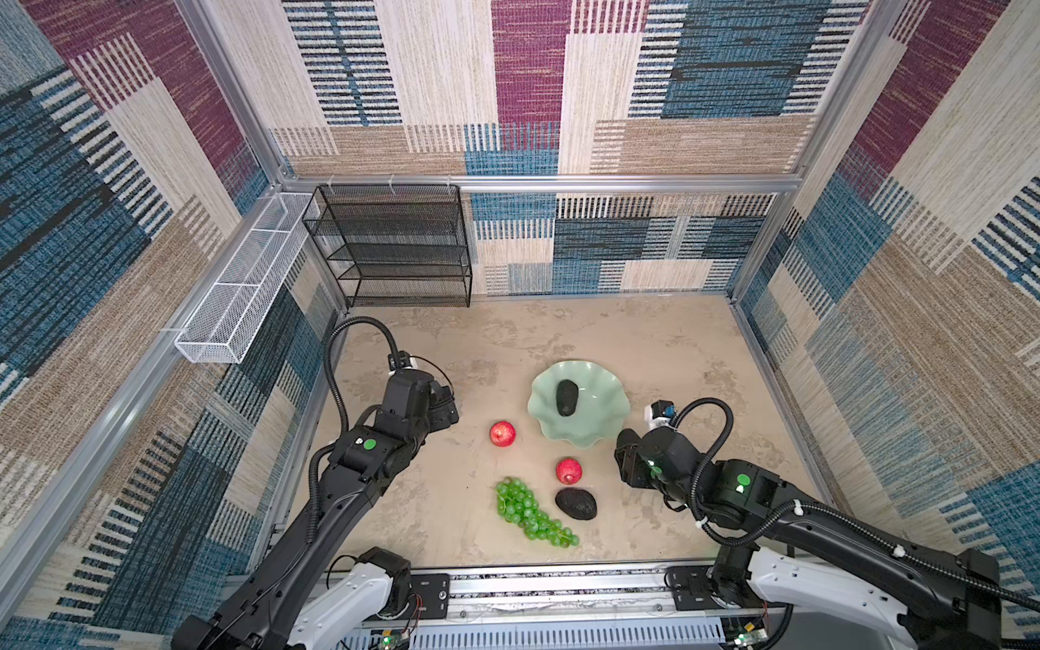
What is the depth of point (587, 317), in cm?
118.9
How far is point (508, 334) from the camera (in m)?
1.151
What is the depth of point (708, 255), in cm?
117.4
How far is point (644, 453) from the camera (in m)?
0.584
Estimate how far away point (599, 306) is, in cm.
123.0
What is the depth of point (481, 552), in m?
0.798
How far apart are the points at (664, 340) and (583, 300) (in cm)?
27.0
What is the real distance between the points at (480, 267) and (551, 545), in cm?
74.3
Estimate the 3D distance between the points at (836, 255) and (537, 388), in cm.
70.4
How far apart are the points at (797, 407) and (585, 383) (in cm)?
52.7
